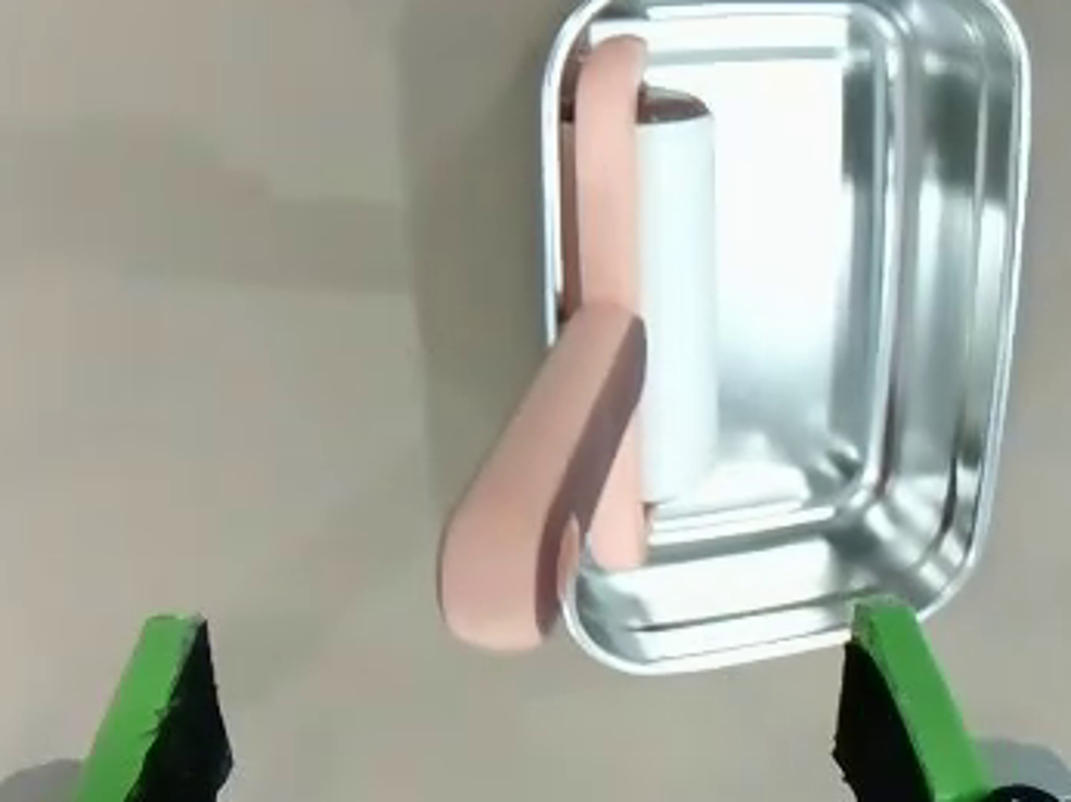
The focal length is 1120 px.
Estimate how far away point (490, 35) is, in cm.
29.2
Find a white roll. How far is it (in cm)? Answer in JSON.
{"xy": [679, 140], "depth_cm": 26.3}
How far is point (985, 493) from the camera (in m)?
0.30
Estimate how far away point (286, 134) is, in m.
0.29
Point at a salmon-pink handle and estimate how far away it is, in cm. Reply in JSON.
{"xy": [527, 509], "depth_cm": 16.7}
